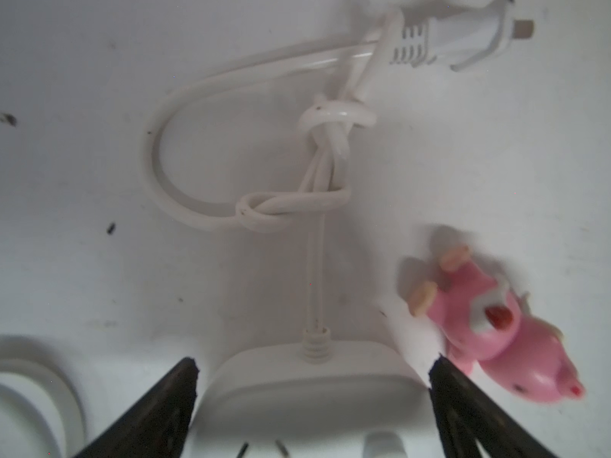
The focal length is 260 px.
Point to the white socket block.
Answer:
(312, 396)

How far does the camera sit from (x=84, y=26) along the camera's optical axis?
10.8 cm

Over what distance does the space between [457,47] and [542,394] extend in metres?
0.138

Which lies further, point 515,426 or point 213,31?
point 213,31

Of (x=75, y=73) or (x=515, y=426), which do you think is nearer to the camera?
(x=515, y=426)

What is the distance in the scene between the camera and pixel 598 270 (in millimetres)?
130

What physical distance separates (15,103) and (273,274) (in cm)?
12.3

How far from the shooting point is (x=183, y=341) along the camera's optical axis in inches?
4.62

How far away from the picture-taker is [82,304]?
0.369 ft

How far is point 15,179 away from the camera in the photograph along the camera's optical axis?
0.108 m

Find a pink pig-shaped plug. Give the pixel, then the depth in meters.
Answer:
(495, 329), 0.098 meters

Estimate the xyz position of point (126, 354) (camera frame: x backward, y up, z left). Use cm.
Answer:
(-11.5, -5.1, 7.8)

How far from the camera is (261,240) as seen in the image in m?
0.117

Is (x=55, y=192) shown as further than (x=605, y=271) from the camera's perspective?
No

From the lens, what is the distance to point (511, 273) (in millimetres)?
126

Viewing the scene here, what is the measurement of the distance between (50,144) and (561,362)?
21.7cm

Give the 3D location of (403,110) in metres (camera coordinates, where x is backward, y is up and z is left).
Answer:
(-0.118, 0.052, -0.046)

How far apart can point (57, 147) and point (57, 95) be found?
20 millimetres

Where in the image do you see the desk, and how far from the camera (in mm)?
(66,199), 110 mm

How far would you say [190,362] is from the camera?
93mm
